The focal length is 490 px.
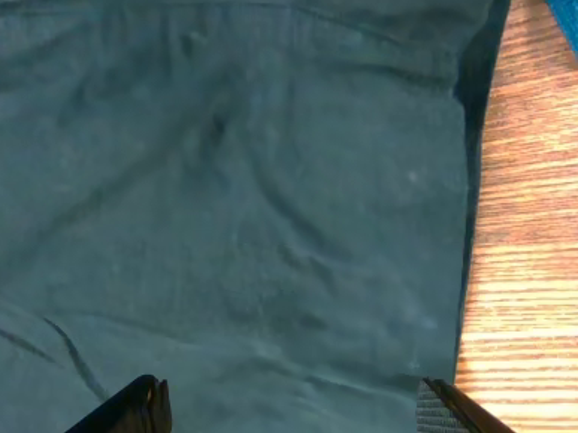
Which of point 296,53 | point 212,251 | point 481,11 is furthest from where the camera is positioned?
point 212,251

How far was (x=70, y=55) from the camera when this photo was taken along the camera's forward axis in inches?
6.89

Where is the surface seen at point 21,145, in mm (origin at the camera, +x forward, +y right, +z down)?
(201, -111, -29)

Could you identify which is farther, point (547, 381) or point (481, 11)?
point (547, 381)

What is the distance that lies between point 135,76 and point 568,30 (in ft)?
0.43

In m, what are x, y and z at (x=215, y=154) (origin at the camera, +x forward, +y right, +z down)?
(0.170, -0.026, -0.022)

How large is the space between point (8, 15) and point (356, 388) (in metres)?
0.19

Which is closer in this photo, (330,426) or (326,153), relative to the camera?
(326,153)

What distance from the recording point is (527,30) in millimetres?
123

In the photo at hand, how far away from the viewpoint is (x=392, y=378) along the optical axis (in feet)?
0.59

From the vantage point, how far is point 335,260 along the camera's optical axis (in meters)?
0.17

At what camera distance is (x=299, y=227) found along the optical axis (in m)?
0.17

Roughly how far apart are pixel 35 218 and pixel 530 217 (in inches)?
7.80

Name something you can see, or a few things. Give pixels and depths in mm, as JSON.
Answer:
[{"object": "black fabric", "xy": [194, 179], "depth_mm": 177}]

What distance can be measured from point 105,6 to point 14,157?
8.3 centimetres

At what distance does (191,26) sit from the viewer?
155 millimetres

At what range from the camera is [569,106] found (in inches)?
4.98

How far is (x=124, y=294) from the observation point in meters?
0.21
